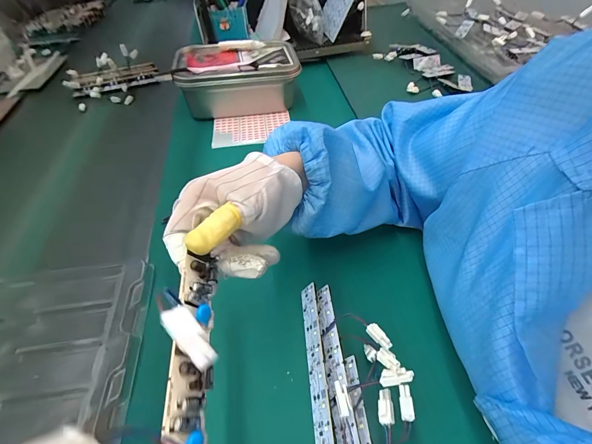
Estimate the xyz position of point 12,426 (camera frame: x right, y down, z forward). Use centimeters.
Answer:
(-25.1, 18.1, 27.6)

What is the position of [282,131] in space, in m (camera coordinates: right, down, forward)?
(-0.014, -0.090, 0.313)

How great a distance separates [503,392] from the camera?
199 millimetres

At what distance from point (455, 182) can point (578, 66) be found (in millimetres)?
113

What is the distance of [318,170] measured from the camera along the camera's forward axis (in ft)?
0.910

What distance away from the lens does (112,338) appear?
31.5 centimetres

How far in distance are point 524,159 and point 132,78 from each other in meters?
0.839

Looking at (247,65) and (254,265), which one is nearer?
(254,265)

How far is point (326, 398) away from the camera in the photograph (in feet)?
0.893

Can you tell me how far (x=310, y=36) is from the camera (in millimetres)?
767

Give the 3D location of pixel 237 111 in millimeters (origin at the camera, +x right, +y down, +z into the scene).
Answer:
(-120, -226, 636)

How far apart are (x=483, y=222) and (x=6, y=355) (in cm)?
48.0

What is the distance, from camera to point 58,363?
31.4 cm

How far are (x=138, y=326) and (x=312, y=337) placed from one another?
184 mm

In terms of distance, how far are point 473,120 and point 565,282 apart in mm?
168

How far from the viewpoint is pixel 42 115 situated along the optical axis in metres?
0.651

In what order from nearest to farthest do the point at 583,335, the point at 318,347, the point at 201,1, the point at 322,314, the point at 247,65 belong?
the point at 583,335
the point at 318,347
the point at 322,314
the point at 247,65
the point at 201,1

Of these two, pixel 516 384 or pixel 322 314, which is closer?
pixel 516 384

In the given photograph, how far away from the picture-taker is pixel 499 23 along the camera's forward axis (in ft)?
2.463

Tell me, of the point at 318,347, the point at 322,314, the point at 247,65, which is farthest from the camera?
the point at 247,65

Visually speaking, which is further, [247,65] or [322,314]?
[247,65]

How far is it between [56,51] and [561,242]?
1242 millimetres

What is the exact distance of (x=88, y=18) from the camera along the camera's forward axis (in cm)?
111.5
